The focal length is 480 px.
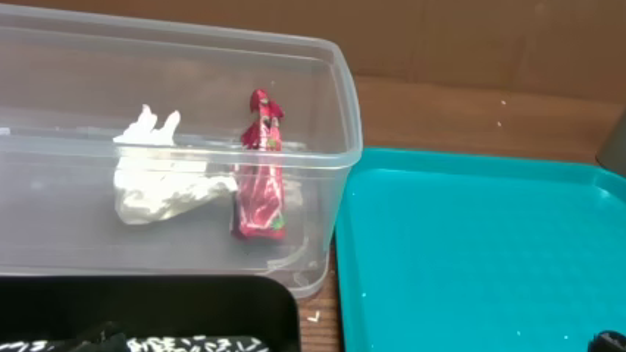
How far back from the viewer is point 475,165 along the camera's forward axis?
43.8cm

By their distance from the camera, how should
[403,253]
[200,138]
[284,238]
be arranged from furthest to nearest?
[200,138] → [403,253] → [284,238]

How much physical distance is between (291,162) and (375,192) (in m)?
0.17

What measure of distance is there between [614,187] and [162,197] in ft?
1.35

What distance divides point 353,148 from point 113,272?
0.16 metres

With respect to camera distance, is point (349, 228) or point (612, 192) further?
point (612, 192)

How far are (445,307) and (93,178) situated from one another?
0.22 m

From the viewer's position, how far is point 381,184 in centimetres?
41.4

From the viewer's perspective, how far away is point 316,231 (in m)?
0.28

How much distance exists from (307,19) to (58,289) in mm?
425

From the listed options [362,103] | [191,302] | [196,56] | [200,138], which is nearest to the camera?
[191,302]

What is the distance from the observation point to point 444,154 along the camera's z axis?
0.44 m

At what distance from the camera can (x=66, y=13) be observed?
0.38m

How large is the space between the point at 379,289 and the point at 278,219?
93 millimetres

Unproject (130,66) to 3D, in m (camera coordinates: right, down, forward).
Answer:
(-0.145, -0.087, 0.398)

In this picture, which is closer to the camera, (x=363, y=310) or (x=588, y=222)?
(x=363, y=310)

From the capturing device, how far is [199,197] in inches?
10.32

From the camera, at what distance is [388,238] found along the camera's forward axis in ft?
1.18

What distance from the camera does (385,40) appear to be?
0.59 metres

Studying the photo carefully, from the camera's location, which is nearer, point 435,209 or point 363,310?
point 363,310

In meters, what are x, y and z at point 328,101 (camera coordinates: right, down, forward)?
(0.012, -0.055, 0.360)

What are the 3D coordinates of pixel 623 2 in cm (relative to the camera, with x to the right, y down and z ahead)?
(39.2, -22.0, 56.5)

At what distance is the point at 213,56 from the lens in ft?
1.29
